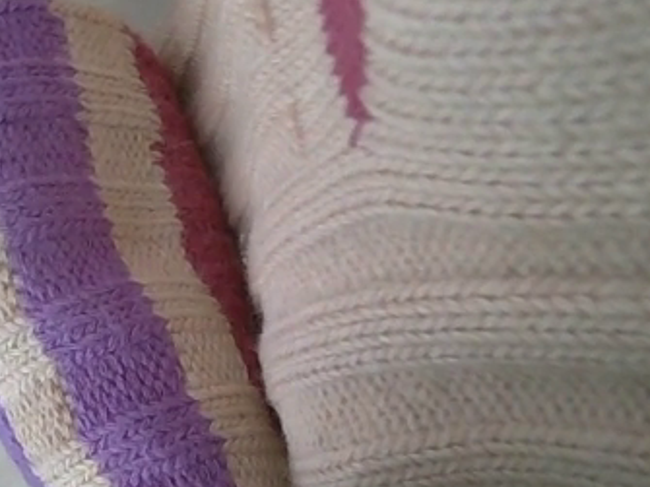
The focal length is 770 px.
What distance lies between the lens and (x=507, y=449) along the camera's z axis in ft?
0.211

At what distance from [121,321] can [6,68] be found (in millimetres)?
30

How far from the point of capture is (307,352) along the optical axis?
0.244ft

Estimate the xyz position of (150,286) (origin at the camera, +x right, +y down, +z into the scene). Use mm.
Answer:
(-19, 5, 81)

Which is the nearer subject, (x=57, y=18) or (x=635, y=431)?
(x=635, y=431)

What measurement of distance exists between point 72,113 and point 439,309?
0.149ft

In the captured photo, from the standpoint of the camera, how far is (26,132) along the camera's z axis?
8.0 cm

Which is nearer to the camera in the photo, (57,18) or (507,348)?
(507,348)

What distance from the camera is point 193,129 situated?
0.096m

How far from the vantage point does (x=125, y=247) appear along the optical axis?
8.1cm

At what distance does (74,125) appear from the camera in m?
0.082

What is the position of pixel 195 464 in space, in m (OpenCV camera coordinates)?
(-0.013, 0.022, 0.074)

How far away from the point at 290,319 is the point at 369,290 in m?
0.011

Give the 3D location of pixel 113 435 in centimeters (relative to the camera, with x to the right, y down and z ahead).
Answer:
(-2.1, 1.9, 7.4)

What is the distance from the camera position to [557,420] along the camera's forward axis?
63mm

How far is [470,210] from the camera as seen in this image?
66 millimetres

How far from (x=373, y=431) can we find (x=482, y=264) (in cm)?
1.8

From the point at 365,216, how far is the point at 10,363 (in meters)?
0.040

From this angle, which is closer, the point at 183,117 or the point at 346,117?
the point at 346,117

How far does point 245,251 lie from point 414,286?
0.028m

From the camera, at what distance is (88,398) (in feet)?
0.245
